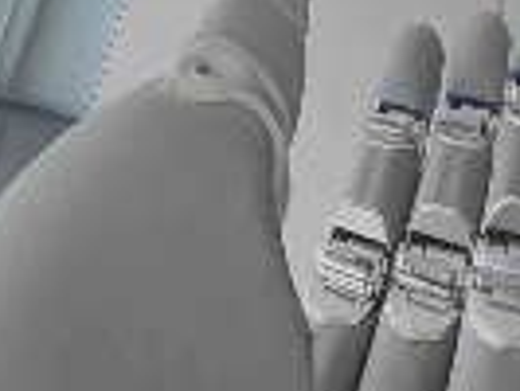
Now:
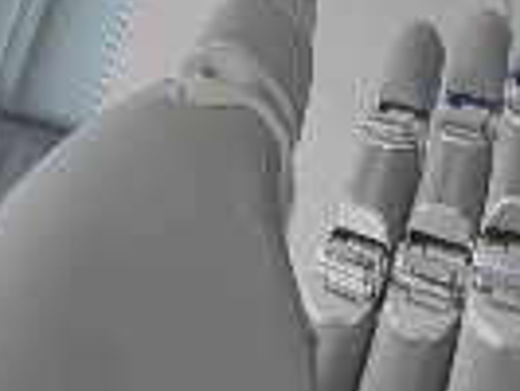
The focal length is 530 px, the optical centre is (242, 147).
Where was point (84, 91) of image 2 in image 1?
[82, 78]
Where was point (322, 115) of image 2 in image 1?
[315, 114]
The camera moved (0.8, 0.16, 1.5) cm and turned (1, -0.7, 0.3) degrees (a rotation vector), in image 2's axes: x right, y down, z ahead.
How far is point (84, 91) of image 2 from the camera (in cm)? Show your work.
Same point in image 1: (82, 78)
Lens distortion: too large to triangulate
Estimated depth ≈ 155.0 cm
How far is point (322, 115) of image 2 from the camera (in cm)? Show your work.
Same point in image 1: (315, 114)
Lens distortion: too large to triangulate
Estimated depth ≈ 94.8 cm
